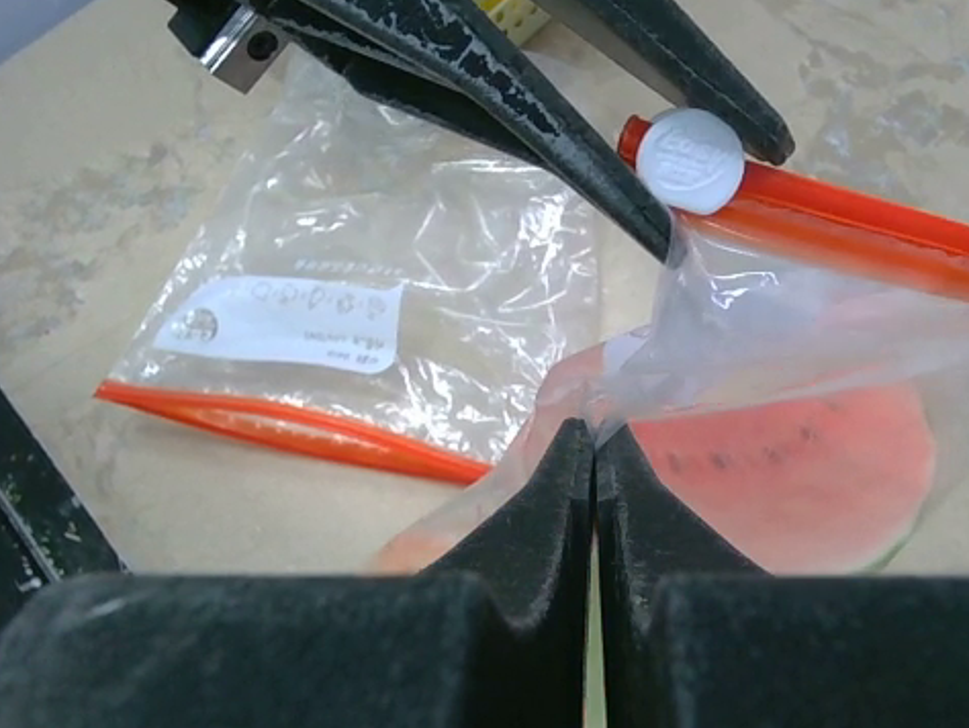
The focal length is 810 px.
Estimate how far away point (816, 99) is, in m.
0.513
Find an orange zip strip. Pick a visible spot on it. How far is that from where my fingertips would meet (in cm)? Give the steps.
Where the fingertips would meet: pixel (594, 433), depth ≈ 15.0 cm
Orange zip strip: pixel (244, 418), depth ≈ 43.4 cm
Forward = object depth - fingertip depth = 43.4 - 15.0 = 28.4 cm
Right of the fingertips ≈ -19.2 cm
Down from the fingertips ≈ 2.2 cm
Straight-line distance = √(forward² + right² + down²) = √(28.4² + (-19.2)² + 2.2²) = 34.4 cm
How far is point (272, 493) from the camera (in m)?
0.437
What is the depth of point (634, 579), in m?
0.076
